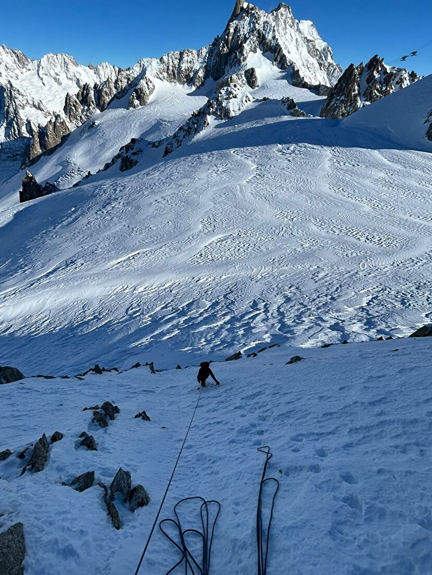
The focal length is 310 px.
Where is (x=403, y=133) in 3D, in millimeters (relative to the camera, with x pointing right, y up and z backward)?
(24073, 19877, -39614)

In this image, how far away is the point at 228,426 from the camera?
6.10m

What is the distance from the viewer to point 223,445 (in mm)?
5402

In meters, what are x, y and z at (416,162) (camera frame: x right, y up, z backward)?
(20.14, 12.65, -31.11)

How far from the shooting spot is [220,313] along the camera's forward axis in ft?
46.4

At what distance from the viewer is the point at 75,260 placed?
21.5m

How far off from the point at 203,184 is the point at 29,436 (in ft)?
91.7

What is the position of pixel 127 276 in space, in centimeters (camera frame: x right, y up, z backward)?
(-520, 70, -1849)

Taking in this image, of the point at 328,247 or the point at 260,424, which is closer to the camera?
the point at 260,424

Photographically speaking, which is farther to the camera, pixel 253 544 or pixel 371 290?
pixel 371 290

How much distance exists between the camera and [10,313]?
17.0 m

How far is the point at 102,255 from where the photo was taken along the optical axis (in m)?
21.5

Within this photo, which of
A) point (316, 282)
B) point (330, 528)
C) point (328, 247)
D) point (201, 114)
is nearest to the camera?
point (330, 528)

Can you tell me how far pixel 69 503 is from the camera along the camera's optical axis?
3.85 meters

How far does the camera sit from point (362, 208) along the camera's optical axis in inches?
933

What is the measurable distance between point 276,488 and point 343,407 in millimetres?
2147

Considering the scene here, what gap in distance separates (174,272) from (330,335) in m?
9.66

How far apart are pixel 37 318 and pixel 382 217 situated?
74.6ft

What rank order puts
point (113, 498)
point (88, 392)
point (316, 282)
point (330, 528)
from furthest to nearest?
point (316, 282) > point (88, 392) > point (113, 498) > point (330, 528)

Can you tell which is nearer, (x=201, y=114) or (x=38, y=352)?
(x=38, y=352)

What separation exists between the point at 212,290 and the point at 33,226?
2428 cm

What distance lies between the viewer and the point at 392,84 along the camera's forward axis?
7708 centimetres

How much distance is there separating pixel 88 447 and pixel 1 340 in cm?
1259
